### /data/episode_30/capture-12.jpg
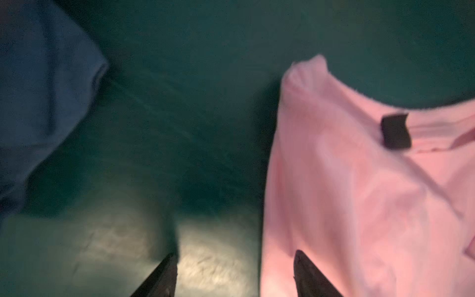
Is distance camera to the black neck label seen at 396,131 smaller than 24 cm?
yes

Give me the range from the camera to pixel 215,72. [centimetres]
8.6

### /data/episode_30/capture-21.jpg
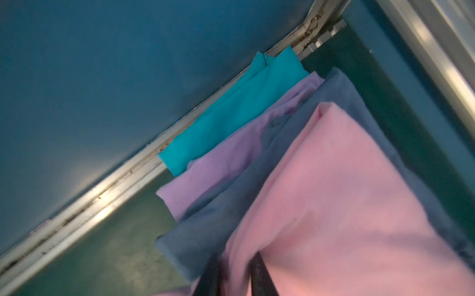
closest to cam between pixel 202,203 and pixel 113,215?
pixel 202,203

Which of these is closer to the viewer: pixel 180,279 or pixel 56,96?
pixel 56,96

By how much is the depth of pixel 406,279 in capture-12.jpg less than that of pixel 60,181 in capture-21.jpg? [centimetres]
2.9

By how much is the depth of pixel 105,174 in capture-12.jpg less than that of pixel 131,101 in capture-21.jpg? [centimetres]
4.8

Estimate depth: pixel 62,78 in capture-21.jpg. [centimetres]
9.0

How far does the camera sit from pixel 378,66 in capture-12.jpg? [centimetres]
10.5

